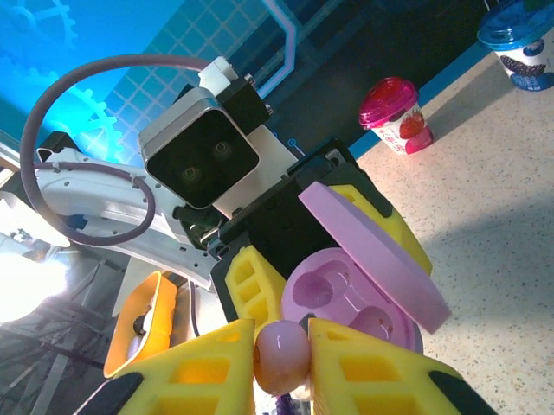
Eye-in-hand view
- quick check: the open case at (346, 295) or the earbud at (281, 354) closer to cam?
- The earbud
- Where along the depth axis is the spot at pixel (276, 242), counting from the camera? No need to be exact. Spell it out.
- Eighteen centimetres
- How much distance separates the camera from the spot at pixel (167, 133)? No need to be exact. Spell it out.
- Fourteen centimetres
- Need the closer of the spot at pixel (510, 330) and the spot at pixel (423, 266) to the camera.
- The spot at pixel (423, 266)
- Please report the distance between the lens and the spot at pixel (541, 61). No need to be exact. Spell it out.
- Forty-three centimetres
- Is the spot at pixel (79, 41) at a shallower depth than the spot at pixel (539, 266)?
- No
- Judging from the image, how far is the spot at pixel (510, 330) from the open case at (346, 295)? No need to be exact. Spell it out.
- Thirty-one centimetres
